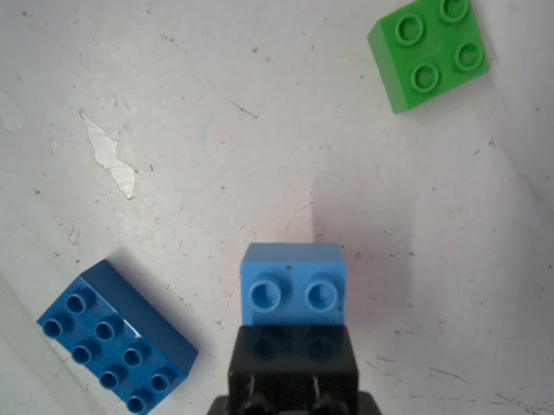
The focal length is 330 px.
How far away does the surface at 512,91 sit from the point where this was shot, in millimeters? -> 138mm
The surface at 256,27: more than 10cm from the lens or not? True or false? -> True
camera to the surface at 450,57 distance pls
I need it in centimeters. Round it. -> 12cm
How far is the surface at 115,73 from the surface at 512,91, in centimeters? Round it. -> 17cm
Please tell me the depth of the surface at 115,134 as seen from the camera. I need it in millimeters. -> 152mm
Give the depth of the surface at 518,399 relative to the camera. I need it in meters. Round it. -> 0.16m
